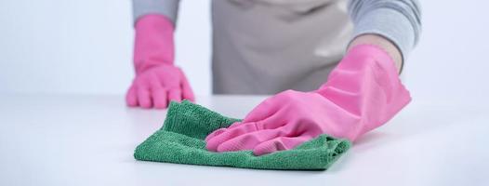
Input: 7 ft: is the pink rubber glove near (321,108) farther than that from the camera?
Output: no
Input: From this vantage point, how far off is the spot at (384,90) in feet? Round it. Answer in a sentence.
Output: The scene depth at the spot at (384,90) is 6 ft.
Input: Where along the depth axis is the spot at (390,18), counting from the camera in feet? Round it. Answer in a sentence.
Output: The depth of the spot at (390,18) is 6 ft.
